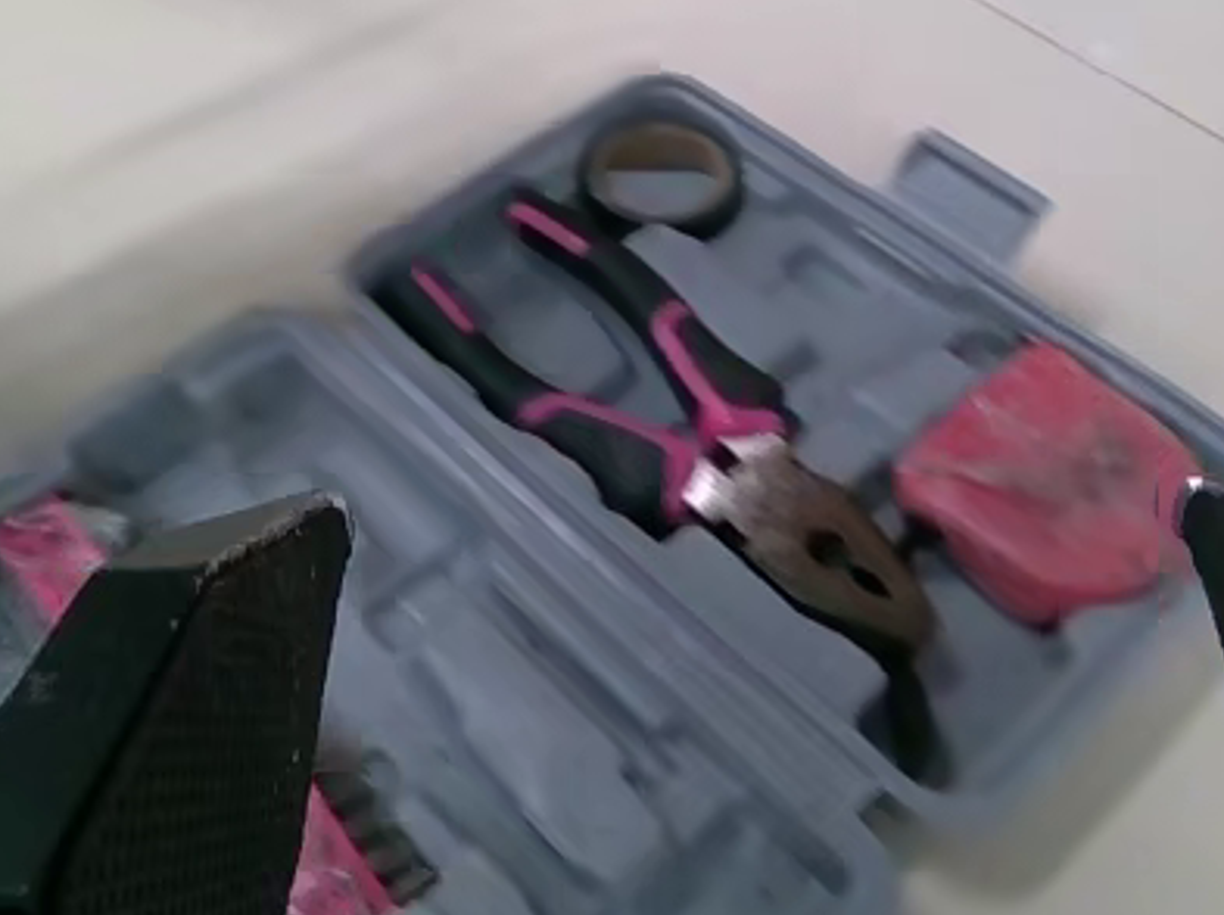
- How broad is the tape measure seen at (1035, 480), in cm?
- Maybe 6 cm.
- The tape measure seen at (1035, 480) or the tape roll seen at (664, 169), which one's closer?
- The tape measure is closest.
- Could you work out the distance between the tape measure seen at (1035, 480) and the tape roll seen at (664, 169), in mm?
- The distance is about 141 mm.
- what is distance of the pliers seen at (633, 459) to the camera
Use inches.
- Its depth is about 11 in.
